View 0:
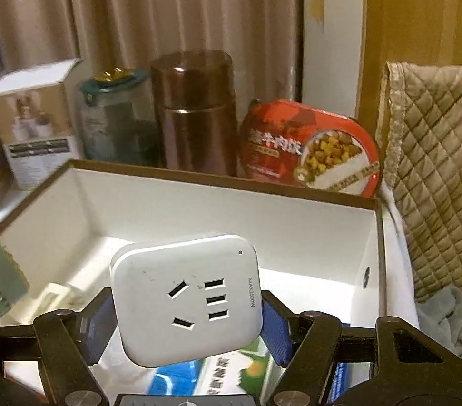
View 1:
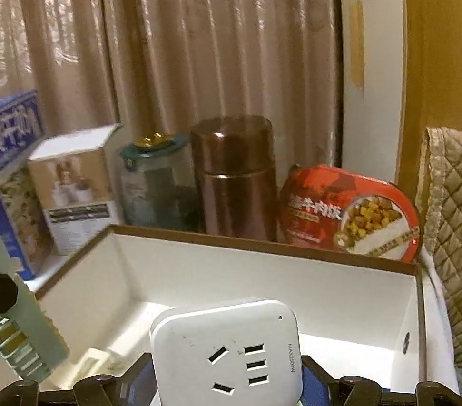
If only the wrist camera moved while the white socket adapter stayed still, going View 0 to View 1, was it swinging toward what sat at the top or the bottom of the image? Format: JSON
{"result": "the top"}
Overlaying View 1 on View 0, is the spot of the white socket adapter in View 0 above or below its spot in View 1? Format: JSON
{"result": "above"}
